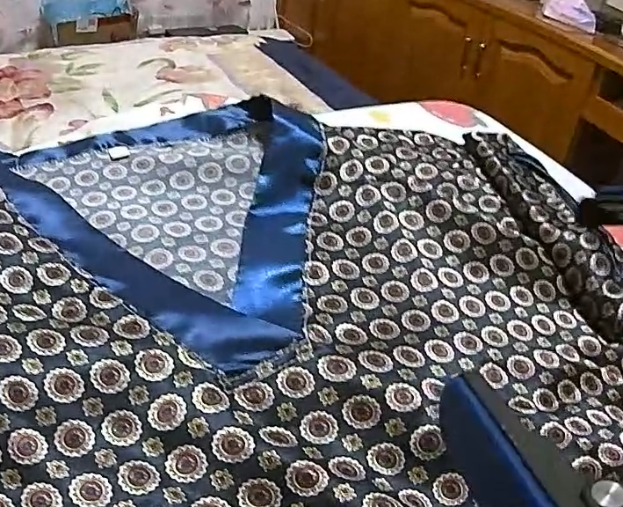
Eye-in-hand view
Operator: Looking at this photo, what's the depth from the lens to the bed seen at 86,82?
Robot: ~42.5 in
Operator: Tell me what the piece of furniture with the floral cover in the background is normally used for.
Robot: It is normally used for sleeping or resting on.
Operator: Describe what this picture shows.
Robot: A dark garment with a round medallion pattern and a shiny blue V-shaped neckline is spread out in front of a bed with a floral cover and wooden cabinets, with part of a blue and black gripper at the lower right.
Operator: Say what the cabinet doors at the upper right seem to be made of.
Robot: Brown varnished wood
